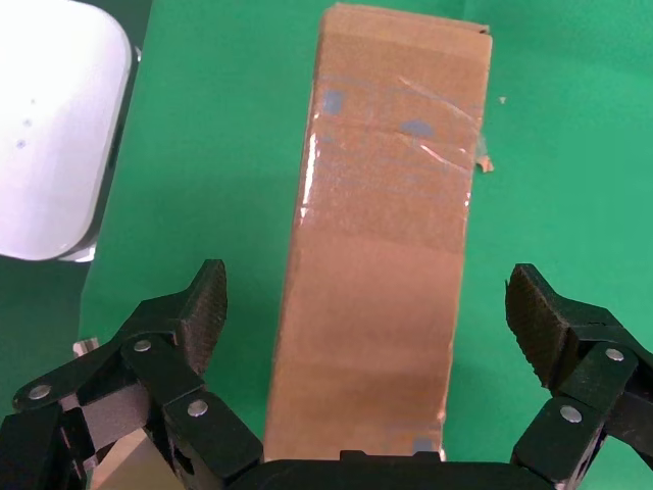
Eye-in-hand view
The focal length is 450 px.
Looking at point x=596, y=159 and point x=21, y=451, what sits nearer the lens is point x=21, y=451.
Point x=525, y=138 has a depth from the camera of 34.8 cm.
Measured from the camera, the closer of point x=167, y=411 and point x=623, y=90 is point x=167, y=411.
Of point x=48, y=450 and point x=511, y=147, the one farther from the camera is point x=511, y=147.
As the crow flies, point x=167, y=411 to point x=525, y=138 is 34.5 cm.
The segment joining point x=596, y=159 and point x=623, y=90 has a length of 6.3 cm.
